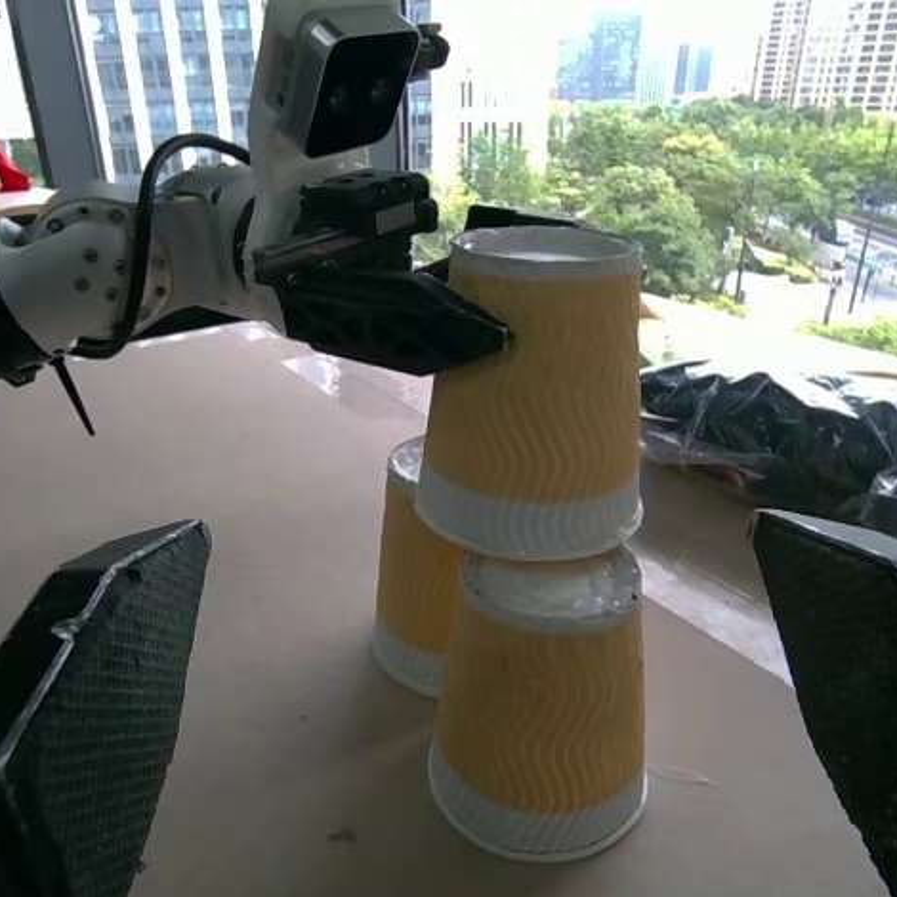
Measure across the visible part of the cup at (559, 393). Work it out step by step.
Physical size ≈ 5.6 cm
Opposite edges: (434, 393), (638, 393)
Size in pixels = 638 - 434 = 204 px
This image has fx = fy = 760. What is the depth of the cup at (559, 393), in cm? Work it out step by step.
Depth = focal length * physical size / size in pixels = 760 * 5.6 / 204 = 20.9 cm
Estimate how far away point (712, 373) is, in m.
0.427
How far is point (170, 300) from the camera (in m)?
0.322
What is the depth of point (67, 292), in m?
0.297
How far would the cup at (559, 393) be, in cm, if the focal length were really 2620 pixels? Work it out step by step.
Depth = focal length * physical size / size in pixels = 2620 * 5.6 / 204 = 71.9 cm
